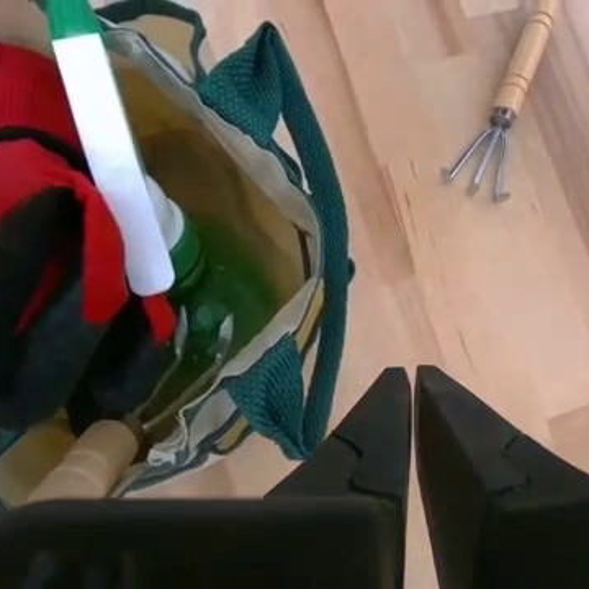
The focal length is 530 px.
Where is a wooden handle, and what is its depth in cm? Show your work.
Location: (85, 475)
Opposite edges: (68, 453), (110, 490)
Span in the image = √((110 - 68)² + (490 - 453)²) = 56 px
Actual span ≈ 1.6 cm
Depth = focal length · actual span / span in the image = 530 · 1.6 / 56 = 15.1 cm
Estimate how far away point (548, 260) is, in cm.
33.1
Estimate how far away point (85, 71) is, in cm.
15.6
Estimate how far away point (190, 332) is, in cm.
22.2
